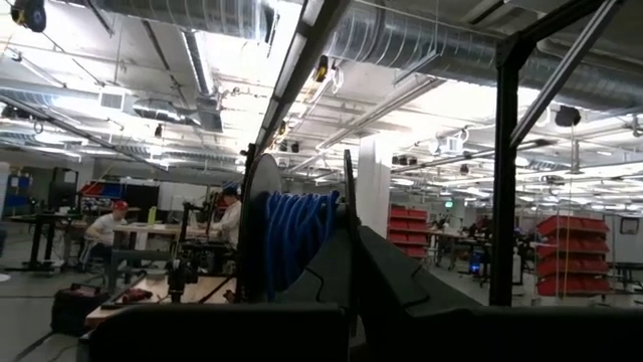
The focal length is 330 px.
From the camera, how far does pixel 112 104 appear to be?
15.096 ft

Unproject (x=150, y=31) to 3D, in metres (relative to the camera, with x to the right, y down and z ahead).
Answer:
(-1.773, -1.555, 3.297)

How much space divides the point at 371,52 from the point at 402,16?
1.133ft

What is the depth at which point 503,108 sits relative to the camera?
2.251 ft

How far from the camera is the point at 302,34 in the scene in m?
1.779

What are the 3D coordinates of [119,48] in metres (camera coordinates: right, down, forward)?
(-2.327, -1.535, 3.665)

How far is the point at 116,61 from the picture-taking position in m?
3.955

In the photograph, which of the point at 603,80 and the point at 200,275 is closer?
the point at 200,275

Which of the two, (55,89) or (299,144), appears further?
(299,144)

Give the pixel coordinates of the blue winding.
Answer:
(292,241)

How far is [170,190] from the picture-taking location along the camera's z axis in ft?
18.382

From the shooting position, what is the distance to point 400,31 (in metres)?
2.491

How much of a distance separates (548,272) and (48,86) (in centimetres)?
799.9

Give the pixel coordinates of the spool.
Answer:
(348, 196)

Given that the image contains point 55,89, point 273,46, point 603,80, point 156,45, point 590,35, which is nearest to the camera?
point 590,35

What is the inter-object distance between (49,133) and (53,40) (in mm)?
2364

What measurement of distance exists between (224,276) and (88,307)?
158.0 cm

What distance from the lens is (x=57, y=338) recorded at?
9.455 feet

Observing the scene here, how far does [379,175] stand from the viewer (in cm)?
548.0
